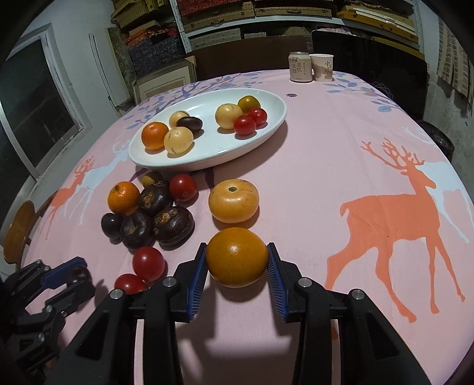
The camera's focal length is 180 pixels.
### For someone standing opposite the camera and facing it, is the orange fruit at (236,254) to their right or left of the cup?
right

### For an observer opposite the camera and looking at it, does the cup appear to the left of the orange fruit at (236,254)?
yes

### After mirroring the image top-to-bottom, which would appear higher, the orange fruit at (236,254) or the cup?
the orange fruit

### Which direction should the cup be pushed, toward the camera or away from the camera, so it ends up the same distance from the lens as the orange fruit at (236,254)?
toward the camera

